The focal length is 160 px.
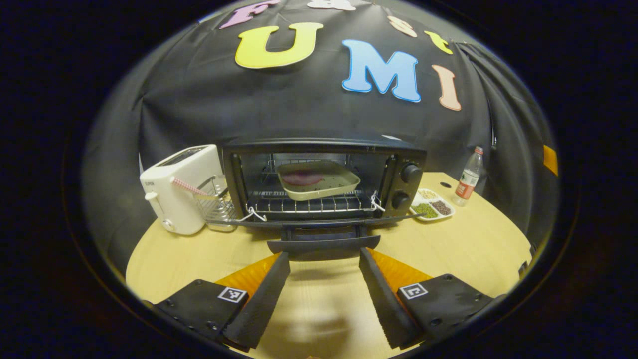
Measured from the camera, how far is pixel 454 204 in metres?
0.396

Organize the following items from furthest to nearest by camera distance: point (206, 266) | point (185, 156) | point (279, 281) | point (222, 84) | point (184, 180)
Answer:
point (222, 84), point (185, 156), point (184, 180), point (206, 266), point (279, 281)

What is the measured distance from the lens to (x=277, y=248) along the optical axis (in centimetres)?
14.3

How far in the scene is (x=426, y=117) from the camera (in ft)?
1.778

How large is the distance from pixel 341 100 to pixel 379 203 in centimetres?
42.7

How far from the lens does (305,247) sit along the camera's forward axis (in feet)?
0.478

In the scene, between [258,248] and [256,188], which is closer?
[258,248]

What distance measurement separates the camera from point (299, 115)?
19.76 inches

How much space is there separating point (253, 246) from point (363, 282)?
22.0cm

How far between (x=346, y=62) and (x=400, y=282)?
0.673 meters

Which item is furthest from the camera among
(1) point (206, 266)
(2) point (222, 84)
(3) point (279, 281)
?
(2) point (222, 84)

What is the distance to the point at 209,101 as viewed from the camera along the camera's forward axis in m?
0.401

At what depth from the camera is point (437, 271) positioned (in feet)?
0.634

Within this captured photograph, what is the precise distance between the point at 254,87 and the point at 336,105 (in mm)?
300

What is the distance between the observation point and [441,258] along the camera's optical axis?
0.727 feet

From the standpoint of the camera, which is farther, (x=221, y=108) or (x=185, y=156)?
(x=221, y=108)

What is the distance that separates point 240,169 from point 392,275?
0.258 meters

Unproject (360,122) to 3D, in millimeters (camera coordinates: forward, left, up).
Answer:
(539, -152, 252)

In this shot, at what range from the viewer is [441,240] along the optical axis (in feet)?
0.888

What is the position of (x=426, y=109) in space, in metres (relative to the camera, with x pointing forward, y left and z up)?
(0.524, -0.483, 0.373)

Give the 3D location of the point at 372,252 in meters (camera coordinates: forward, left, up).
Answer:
(0.133, -0.051, -0.076)

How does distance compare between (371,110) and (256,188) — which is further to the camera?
(371,110)

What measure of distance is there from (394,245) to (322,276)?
165 millimetres
